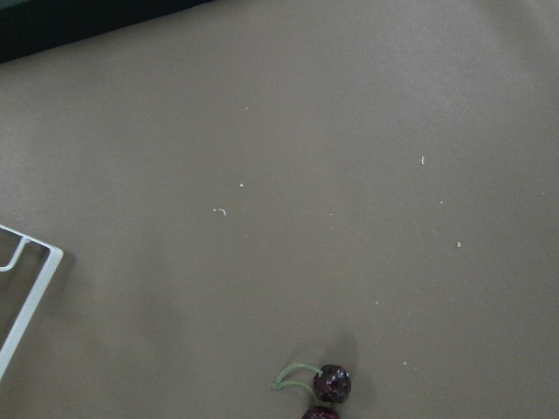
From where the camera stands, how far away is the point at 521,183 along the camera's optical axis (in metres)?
0.32

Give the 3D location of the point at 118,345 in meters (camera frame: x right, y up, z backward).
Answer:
(-0.117, -0.097, -0.295)

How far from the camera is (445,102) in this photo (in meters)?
0.34

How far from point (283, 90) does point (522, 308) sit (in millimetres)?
249

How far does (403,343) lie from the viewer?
0.29 meters

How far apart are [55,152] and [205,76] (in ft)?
0.45

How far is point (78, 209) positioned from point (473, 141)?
319 mm

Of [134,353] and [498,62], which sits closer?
[134,353]

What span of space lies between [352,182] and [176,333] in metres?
0.17

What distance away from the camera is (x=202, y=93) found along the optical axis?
1.122 feet

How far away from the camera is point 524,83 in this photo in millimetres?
338

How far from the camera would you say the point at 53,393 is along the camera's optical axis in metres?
0.29

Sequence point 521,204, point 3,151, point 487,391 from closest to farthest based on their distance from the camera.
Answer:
point 487,391, point 521,204, point 3,151

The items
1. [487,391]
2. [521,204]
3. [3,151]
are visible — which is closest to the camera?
[487,391]

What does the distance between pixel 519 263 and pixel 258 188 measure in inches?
8.04

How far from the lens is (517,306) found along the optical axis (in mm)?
295

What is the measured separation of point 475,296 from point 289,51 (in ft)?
0.81

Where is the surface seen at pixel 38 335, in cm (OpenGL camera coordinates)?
(-17.7, -9.1, -29.8)

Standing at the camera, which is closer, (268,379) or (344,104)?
(268,379)

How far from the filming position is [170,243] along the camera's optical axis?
0.31m

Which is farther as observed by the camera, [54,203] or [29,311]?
[54,203]

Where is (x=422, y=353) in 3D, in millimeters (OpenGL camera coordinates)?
(101, -100, -288)

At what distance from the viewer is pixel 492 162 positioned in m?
0.32
